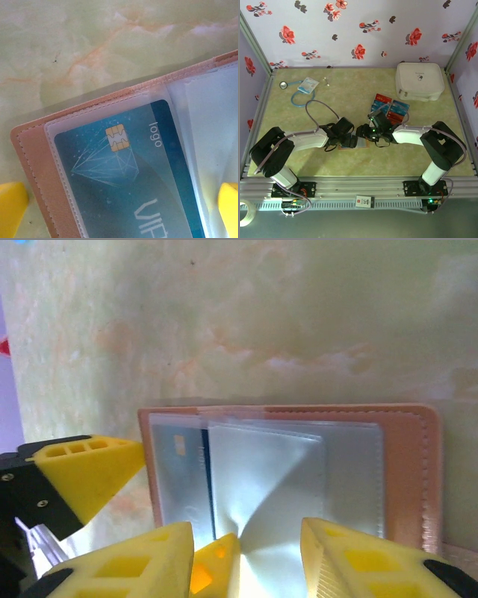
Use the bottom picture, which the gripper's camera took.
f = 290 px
- Up or down in the image to point at the tan-pink card holder at (430,464)? Format: JSON
- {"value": "up"}
- Does the hand's line of travel pass the teal credit card at (179,479) at a distance of 3cm or less? Format: JSON
- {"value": false}
- What's the lateral misalignment of the tan-pink card holder at (430,464) relative to the jaws in cm? Format: JSON Use signs: + is right.
- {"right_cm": 5.3}
- Please estimate how far the teal credit card at (179,479) lies ahead of the gripper tips along its pointing axis. Give it in cm. Format: JSON
- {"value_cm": 6.7}
- How much distance separates the camera from the tan-pink card holder at (430,464) in cm? Format: JSON
- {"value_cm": 8.4}
